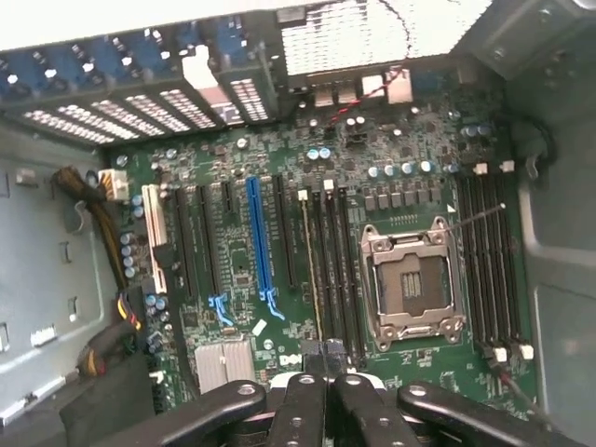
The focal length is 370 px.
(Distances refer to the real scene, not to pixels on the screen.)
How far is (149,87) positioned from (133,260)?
15.5 centimetres

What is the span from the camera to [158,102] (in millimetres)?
219

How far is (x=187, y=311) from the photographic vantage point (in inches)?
11.93

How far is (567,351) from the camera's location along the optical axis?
0.845 ft

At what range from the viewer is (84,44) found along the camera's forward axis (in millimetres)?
170

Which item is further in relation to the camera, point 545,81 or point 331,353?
point 545,81

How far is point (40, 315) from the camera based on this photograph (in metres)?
0.216

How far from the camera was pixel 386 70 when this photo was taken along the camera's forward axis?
0.858 ft

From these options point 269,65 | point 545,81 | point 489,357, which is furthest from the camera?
point 489,357

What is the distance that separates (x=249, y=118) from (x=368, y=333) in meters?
0.194

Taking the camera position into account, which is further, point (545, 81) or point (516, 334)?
point (516, 334)

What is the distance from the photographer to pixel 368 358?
0.979 feet

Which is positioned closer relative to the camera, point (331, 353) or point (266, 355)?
point (331, 353)

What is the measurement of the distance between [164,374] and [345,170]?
0.740ft

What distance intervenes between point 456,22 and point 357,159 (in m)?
0.114

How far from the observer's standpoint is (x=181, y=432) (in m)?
0.081

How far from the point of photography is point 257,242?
29.0 cm

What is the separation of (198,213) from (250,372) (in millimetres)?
136

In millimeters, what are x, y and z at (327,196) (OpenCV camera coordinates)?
(24, -24, 288)

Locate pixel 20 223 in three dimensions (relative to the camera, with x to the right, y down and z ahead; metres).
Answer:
(-0.160, -0.002, 0.210)

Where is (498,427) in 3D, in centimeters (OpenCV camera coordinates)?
(4.6, 4.6, 8.3)

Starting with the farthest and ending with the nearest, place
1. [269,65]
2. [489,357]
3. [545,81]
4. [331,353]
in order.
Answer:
[489,357] → [545,81] → [269,65] → [331,353]

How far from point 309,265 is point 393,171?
10.1cm
